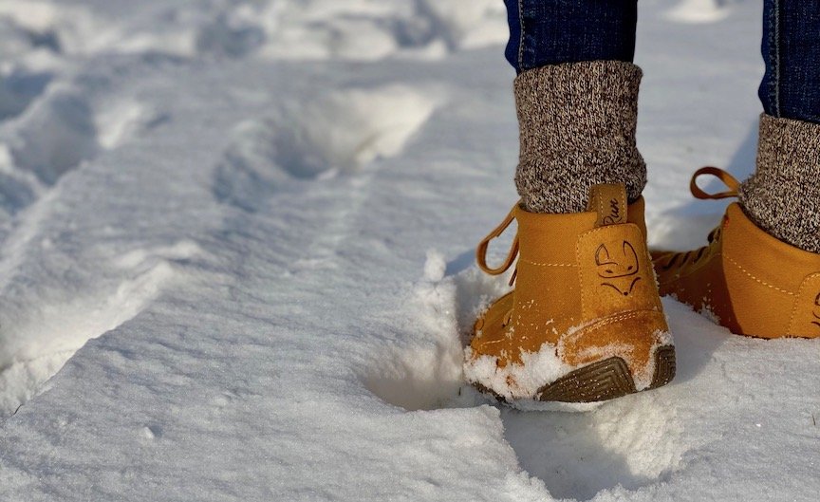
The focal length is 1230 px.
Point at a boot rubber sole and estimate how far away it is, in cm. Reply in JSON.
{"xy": [603, 380], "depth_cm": 80.2}
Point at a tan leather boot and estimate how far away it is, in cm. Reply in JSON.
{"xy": [573, 308], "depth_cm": 82.1}
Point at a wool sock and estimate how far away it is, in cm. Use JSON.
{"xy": [577, 133], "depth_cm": 81.7}
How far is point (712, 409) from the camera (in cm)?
80.2
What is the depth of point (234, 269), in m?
1.01
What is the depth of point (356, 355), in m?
0.86
